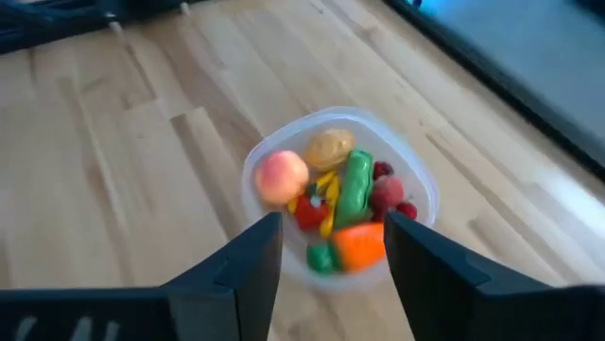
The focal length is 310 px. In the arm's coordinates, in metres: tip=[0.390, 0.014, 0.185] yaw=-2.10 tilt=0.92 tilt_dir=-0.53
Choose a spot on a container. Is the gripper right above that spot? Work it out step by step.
Container: at (325, 113)
Spot straight below the gripper: (316, 308)
Error right in the image ~ 0.015 m
Error up in the image ~ 0.239 m
Image right, in the arm's axes = (cos(yaw), sin(yaw)) = (cos(-2.10), sin(-2.10)) = (-0.505, -0.863)
Image up, in the arm's axes = (-sin(yaw), cos(yaw)) = (0.863, -0.505)
Move = error right * image right + error up * image up = 0.015 * (-0.505, -0.863) + 0.239 * (0.863, -0.505) = (0.199, -0.134) m
Target = tip + move = (0.390, 0.014) + (0.199, -0.134) = (0.589, -0.120) m
Distance to move = sqrt(0.199**2 + (-0.134)**2) = 0.240 m
Lined up (within 0.02 m)? 0.240 >= 0.02, so no
